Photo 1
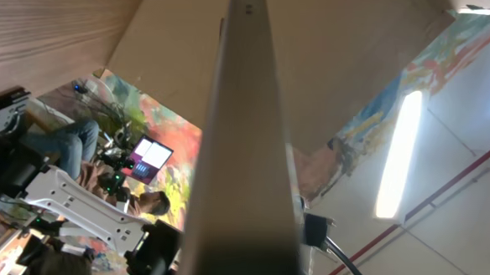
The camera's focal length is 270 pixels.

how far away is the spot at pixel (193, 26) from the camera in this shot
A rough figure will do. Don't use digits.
Eighty-three centimetres.
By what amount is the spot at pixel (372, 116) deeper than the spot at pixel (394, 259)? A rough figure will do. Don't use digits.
Fifty centimetres.
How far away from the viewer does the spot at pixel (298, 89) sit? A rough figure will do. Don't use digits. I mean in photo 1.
Ninety-one centimetres.
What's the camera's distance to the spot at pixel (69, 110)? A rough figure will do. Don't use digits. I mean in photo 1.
Two hundred twenty-two centimetres.
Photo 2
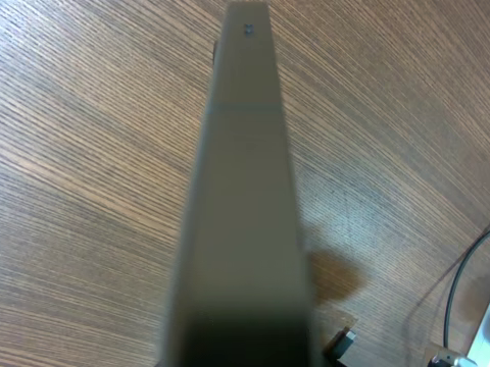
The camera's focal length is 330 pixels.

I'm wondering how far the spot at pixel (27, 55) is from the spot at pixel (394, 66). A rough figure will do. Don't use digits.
Twenty-four centimetres.
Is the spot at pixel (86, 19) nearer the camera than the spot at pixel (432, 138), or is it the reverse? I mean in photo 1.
The spot at pixel (86, 19).
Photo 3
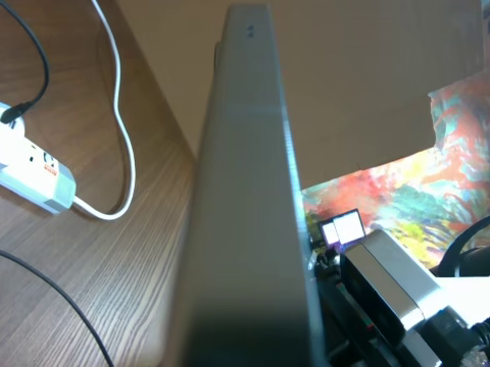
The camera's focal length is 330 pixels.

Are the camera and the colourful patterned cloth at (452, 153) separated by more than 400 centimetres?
Nope.
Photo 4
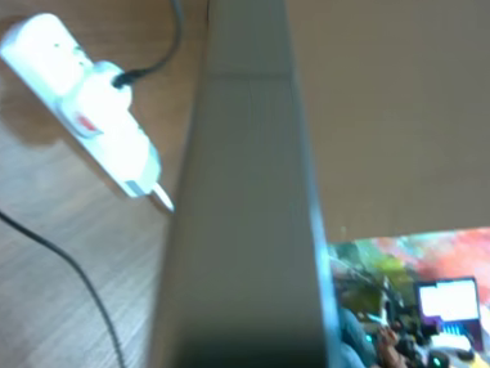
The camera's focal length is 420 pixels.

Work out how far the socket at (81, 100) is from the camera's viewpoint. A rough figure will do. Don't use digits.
Thirty-five centimetres.
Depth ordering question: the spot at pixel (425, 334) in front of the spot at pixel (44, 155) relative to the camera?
Nope.
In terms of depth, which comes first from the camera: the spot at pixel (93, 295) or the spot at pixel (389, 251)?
The spot at pixel (93, 295).
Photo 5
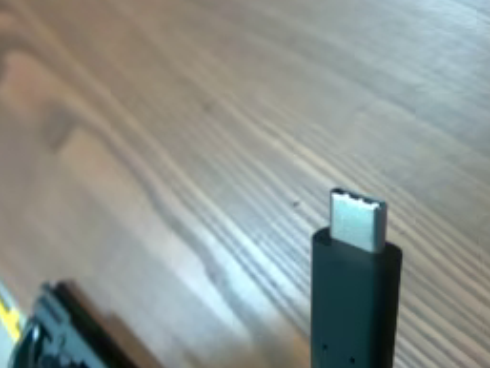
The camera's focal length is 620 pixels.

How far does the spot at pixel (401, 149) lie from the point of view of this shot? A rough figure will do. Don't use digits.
Thirty-five centimetres.
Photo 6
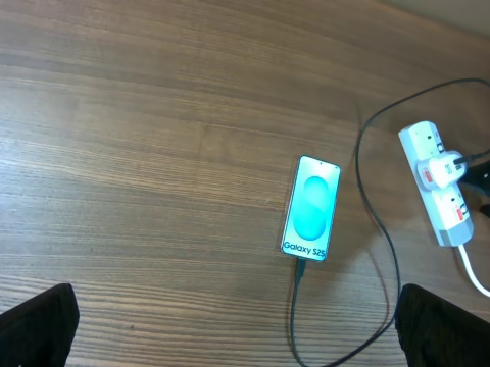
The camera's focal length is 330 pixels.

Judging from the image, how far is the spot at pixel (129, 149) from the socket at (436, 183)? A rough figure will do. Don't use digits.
Forty-five centimetres.
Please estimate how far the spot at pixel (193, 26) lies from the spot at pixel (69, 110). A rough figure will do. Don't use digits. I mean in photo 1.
One hundred eighty-nine centimetres.
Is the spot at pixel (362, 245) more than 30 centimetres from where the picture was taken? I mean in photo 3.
Nope.
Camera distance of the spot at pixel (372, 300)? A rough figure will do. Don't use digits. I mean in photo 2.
Thirty-two centimetres.
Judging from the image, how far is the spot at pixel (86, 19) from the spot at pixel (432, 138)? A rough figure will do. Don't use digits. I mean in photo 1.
Two hundred forty-nine centimetres.
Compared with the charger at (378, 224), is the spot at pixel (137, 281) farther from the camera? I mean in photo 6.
Nope.
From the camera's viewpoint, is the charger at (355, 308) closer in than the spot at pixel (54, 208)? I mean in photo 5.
Yep.
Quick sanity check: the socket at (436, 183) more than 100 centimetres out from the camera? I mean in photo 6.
Nope.
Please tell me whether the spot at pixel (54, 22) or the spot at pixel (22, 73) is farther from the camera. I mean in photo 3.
The spot at pixel (54, 22).
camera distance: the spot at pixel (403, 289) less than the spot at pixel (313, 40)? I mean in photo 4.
Nope.
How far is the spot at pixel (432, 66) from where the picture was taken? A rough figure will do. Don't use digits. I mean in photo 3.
Eighty-one centimetres.
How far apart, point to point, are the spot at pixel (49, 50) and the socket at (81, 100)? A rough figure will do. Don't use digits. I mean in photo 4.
Five centimetres.
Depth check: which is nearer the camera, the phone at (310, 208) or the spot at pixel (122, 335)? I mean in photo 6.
The spot at pixel (122, 335).
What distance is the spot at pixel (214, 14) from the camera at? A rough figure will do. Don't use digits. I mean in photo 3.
Seventy-nine centimetres.
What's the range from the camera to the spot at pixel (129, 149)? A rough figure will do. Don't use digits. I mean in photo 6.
Forty-three centimetres.
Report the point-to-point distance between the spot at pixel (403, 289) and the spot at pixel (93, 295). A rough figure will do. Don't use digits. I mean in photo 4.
Two hundred thirty-six centimetres.
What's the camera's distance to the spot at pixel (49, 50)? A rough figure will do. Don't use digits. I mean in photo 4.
Thirty-six centimetres.
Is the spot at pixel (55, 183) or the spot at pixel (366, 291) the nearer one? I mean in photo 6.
The spot at pixel (55, 183).
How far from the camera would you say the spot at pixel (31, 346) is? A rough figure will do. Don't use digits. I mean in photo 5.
Fifty-three centimetres.
